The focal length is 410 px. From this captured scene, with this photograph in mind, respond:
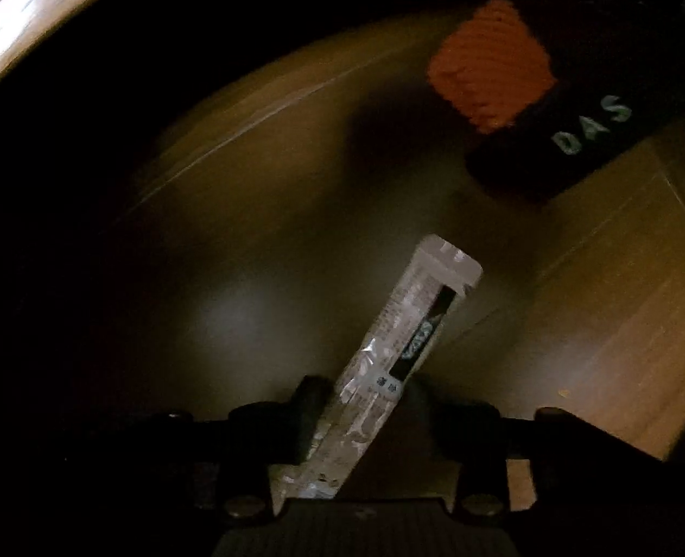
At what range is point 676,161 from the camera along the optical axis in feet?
0.51

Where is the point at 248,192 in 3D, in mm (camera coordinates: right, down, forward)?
(-39, -36, 164)

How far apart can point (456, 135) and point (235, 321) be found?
120 mm

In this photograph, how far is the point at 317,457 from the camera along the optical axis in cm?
14.2

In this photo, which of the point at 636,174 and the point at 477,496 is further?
the point at 636,174

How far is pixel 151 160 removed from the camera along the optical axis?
0.17m

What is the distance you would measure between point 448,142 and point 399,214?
40 mm

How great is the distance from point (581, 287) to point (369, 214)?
95mm

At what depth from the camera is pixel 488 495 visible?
60 millimetres

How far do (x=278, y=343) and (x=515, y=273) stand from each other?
3.85 inches

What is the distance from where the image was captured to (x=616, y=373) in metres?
0.14

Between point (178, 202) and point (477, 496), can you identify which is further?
point (178, 202)

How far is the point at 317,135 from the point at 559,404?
153mm

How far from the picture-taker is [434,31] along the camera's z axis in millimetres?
172

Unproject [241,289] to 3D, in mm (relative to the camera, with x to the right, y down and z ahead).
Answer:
(-40, 4, 157)

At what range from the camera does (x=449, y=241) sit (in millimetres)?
155

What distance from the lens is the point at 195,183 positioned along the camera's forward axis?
165mm

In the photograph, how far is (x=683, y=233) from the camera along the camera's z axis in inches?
5.90

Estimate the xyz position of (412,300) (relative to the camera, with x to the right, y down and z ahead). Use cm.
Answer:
(2.7, 0.8, 15.2)

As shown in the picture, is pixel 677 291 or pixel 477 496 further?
pixel 677 291

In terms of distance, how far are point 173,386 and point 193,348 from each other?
1.9 centimetres
